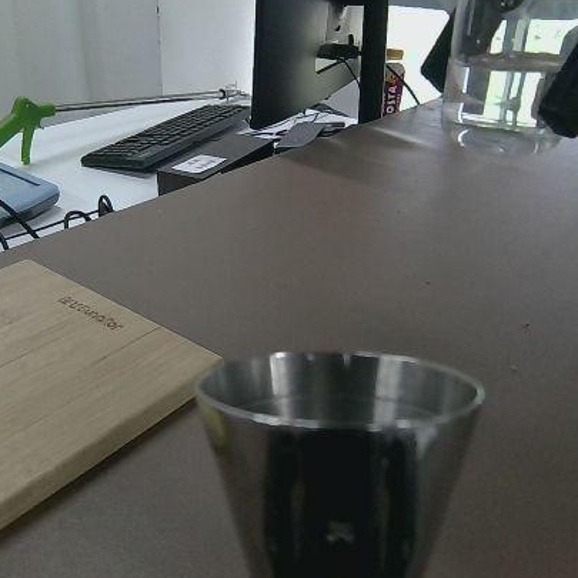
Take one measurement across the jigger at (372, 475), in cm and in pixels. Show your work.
True span ≈ 5.2 cm
Endpoints: (221, 475), (455, 475)
Apparent span = 455 − 221 = 234 px
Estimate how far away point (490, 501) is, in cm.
37.2
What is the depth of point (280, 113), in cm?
98.8
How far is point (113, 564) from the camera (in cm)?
33.2
